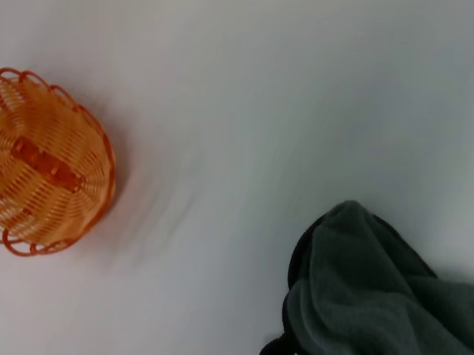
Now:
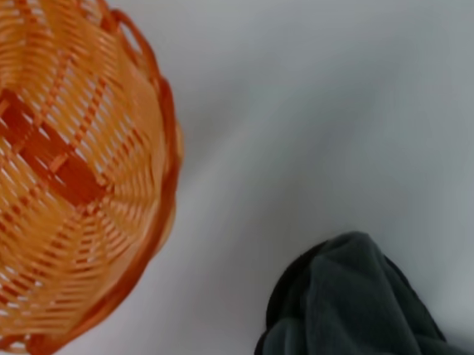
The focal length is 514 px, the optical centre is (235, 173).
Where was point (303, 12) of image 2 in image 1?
[266, 13]
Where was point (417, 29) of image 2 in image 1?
[367, 8]
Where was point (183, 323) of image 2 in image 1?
[211, 296]
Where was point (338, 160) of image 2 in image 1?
[318, 136]
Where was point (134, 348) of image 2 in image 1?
[175, 323]
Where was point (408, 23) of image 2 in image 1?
[359, 4]
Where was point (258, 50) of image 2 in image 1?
[233, 54]
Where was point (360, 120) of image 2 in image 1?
[331, 98]
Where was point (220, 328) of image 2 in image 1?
[243, 296]
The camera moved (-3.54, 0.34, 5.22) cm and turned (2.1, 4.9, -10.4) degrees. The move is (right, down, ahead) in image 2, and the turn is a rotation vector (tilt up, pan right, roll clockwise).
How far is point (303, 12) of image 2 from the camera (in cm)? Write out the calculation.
Same point in image 1: (266, 13)
Lens distortion: small
Corrected for the turn = (266, 13) rotated by (-2.1, -4.9, 10.4) degrees = (248, 38)
Shift in x = 248 - 303 = -55 px
Pixels from centre = 248 - 235 = 13 px
Depth = (focal length * move right - pixels from centre * move ahead) / shift = (514 * (-3.54) - 13 * 5.22) / (-55) = (-1819.56 - 67.86) / (-55) = -1887.42 / (-55) = 34.3 cm
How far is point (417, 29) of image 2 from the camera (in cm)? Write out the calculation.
Same point in image 1: (367, 8)
Lens distortion: small
Corrected for the turn = (367, 8) rotated by (-2.1, -4.9, 10.4) degrees = (345, 53)
Shift in x = 345 - 417 = -72 px
Pixels from centre = 345 - 235 = 110 px
Depth = (focal length * move right - pixels from centre * move ahead) / shift = (514 * (-3.54) - 110 * 5.22) / (-72) = (-1819.56 - 574.2) / (-72) = -2393.76 / (-72) = 33.2 cm
